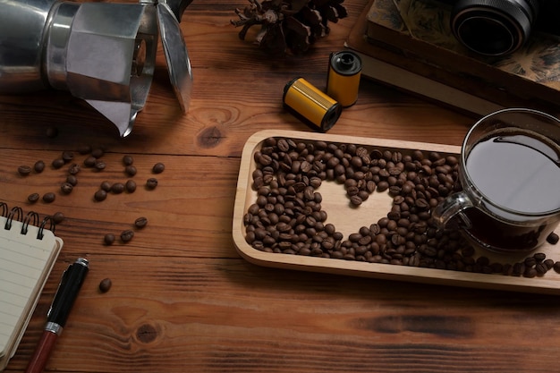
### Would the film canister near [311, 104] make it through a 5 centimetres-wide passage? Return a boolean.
True

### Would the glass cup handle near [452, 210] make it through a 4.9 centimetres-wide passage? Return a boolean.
True

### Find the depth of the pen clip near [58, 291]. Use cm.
~67.4 centimetres

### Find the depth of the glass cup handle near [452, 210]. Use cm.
~64.9 centimetres

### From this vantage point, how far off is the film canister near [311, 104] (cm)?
~73.9 centimetres

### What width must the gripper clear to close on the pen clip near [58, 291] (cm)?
~0.4 centimetres

